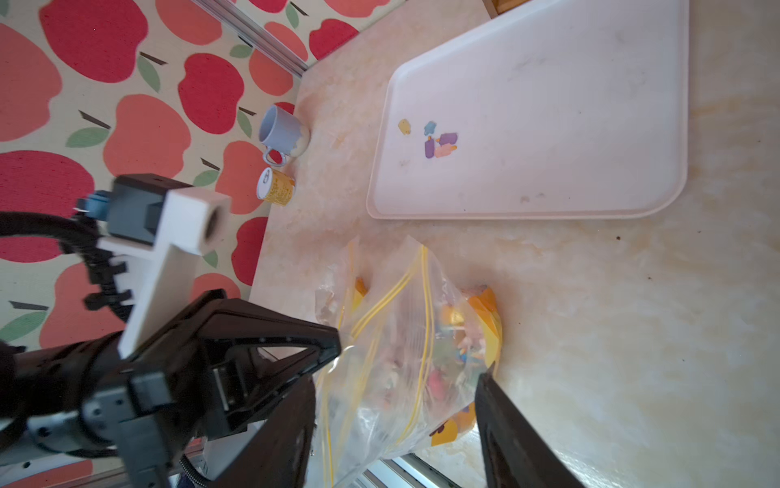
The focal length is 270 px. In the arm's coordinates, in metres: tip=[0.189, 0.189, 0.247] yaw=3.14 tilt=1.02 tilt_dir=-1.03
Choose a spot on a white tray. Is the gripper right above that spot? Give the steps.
White tray: at (559, 88)
Going straight down, the gripper lands at: (550, 363)
Offset right in the image: about 0.059 m
Offset up in the image: about 0.269 m
Image right, in the arm's axes = (cos(yaw), sin(yaw)) = (cos(3.14), sin(3.14)) = (-1.000, 0.002)
Image up, in the arm's axes = (-sin(yaw), cos(yaw)) = (-0.002, -1.000)
Move = offset right * image right + offset up * image up = 0.059 * (-1.000, 0.002) + 0.269 * (-0.002, -1.000) = (-0.060, -0.269) m
Goal = tip + move = (0.189, 0.189) + (-0.060, -0.269) = (0.129, -0.080) m
Length of the move = sqrt((-0.060)^2 + (-0.269)^2) = 0.276 m
Lined up (within 0.02 m)? 0.276 >= 0.02, so no
